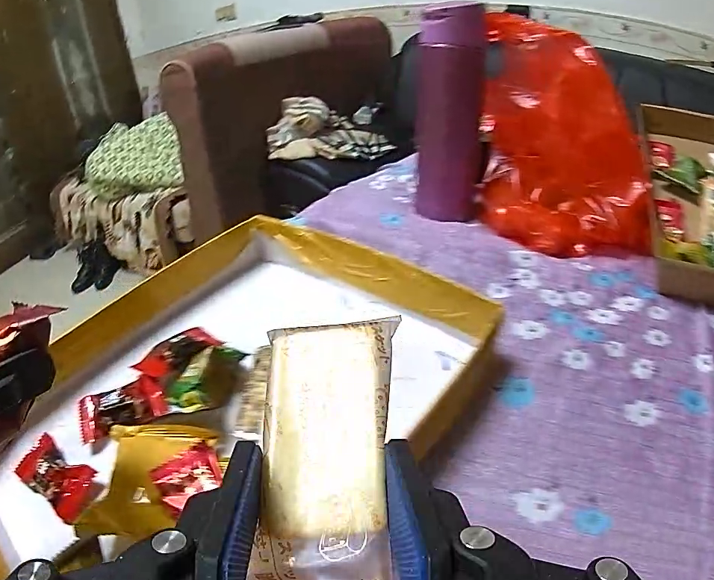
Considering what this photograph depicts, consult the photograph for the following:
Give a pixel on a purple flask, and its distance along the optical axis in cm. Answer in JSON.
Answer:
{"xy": [449, 113], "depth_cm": 40.2}

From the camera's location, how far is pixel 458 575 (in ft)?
0.232

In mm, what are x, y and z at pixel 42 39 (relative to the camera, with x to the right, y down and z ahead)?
(-1984, -1725, 2153)

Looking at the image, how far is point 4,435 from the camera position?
0.122 metres

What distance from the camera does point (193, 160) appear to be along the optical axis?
1.329 meters

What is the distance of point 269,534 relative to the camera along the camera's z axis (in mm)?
101

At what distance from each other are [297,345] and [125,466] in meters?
0.136

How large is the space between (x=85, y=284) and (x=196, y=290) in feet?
6.538

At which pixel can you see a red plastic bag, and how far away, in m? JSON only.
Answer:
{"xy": [561, 143], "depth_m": 0.370}

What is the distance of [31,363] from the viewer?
0.477 ft

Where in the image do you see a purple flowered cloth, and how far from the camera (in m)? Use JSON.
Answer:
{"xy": [643, 457], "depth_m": 0.218}

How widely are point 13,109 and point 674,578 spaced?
3.344 m

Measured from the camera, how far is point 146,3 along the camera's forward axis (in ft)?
8.043

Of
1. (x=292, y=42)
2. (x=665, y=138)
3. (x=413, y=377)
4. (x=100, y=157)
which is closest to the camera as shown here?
(x=413, y=377)

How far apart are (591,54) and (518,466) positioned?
14.04 inches

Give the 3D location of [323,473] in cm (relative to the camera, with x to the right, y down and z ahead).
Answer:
(-0.8, 4.6, 10.8)

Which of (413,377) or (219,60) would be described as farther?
(219,60)

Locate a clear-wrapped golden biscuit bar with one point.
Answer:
[326, 442]

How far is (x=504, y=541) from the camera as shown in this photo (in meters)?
0.074

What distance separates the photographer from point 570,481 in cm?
21.4

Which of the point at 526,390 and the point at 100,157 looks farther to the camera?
the point at 100,157
